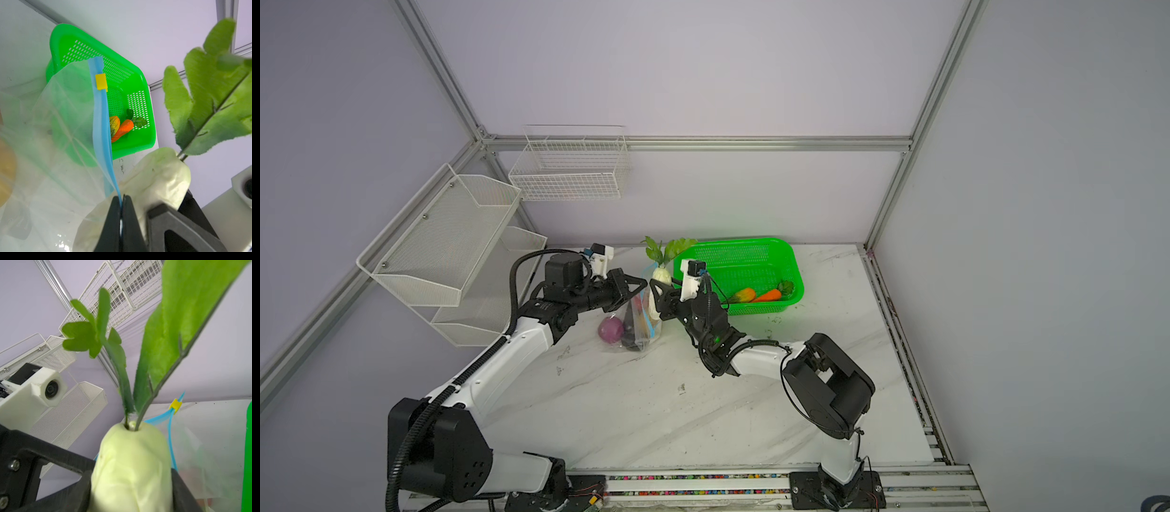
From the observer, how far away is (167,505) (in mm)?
70

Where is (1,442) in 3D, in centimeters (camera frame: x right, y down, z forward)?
(-9.2, 4.0, 11.8)

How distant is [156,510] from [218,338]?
414 mm

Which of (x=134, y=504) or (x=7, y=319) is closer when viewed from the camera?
(x=134, y=504)

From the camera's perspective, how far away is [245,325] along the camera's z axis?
33.4 centimetres

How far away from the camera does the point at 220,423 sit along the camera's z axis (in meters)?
0.383

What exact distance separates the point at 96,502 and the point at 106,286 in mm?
531

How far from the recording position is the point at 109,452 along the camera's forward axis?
0.076 m

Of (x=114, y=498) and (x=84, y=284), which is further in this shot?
(x=84, y=284)

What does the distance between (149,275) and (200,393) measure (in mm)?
350

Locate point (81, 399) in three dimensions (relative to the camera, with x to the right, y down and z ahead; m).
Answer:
(-0.166, 0.049, 0.590)

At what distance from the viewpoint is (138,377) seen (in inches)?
3.20

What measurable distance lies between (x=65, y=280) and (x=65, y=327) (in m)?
0.598

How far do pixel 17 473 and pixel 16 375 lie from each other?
97 millimetres

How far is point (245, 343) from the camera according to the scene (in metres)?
0.353

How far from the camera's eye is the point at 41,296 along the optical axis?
56.8 cm

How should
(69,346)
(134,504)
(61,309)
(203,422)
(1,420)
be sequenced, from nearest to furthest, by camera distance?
(134,504) < (69,346) < (1,420) < (203,422) < (61,309)

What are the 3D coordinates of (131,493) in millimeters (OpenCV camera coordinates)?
(2, 42, 65)

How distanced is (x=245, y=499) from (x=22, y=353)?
605 millimetres

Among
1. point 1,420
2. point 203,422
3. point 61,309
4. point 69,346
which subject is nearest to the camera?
point 69,346

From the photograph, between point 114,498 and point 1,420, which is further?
point 1,420

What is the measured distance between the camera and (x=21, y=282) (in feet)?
1.757

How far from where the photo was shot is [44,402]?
0.167 m
